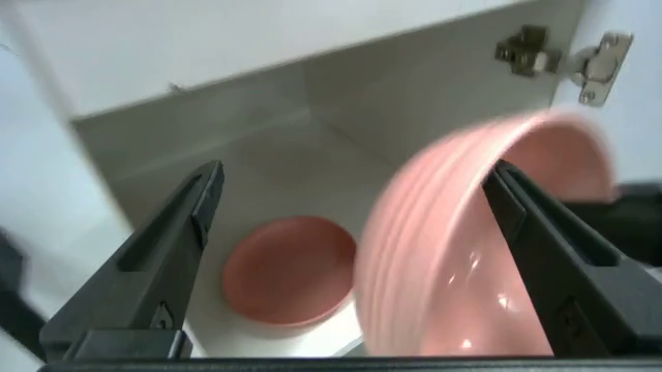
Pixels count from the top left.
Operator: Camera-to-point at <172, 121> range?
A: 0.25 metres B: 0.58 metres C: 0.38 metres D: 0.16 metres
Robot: B: 0.58 metres
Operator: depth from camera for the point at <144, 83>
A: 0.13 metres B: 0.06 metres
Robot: A: 0.13 metres
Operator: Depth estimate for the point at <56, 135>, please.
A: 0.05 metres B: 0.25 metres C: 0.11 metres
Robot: C: 0.11 metres
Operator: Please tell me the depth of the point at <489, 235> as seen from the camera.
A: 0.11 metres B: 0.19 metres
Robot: B: 0.19 metres
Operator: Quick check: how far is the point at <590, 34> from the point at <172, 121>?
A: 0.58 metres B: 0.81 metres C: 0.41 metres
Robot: A: 0.58 metres
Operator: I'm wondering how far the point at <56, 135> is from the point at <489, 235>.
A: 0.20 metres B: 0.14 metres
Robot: A: 0.20 metres
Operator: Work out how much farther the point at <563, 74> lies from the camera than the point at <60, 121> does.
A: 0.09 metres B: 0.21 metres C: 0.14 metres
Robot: B: 0.21 metres
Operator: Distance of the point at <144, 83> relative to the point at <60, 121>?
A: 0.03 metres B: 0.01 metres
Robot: A: 0.03 metres
